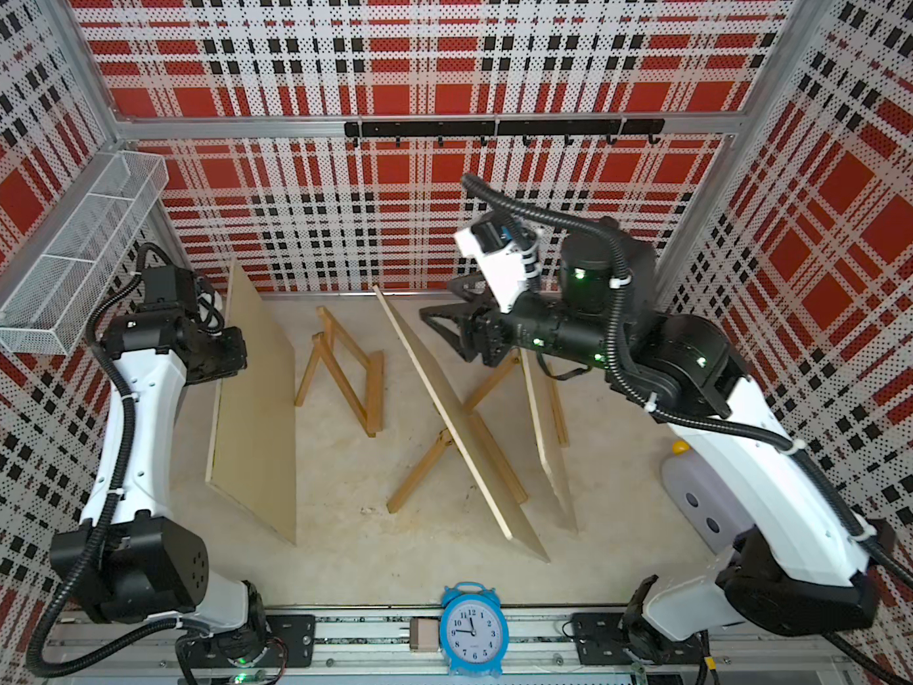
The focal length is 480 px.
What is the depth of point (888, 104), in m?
0.664
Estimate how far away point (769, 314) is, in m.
0.884
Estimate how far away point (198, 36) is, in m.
0.808
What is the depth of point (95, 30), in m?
0.800
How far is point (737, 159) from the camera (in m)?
0.943
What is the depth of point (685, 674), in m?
0.716
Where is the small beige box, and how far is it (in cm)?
(423, 632), 74.0 cm
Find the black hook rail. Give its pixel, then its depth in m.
(615, 129), 0.903 m
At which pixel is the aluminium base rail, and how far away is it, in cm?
(321, 659), 74.0 cm
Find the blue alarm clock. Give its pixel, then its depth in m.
(475, 618), 0.750 m
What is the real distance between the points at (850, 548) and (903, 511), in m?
0.419
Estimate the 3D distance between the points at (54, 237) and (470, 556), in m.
0.839
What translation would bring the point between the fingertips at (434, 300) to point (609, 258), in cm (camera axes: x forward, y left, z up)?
-18.3, -12.5, 1.7
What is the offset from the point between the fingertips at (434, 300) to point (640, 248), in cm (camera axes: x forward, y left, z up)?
-18.2, -14.9, 2.5
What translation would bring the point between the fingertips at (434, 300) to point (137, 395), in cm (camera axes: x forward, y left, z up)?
-7.9, 29.9, -10.1
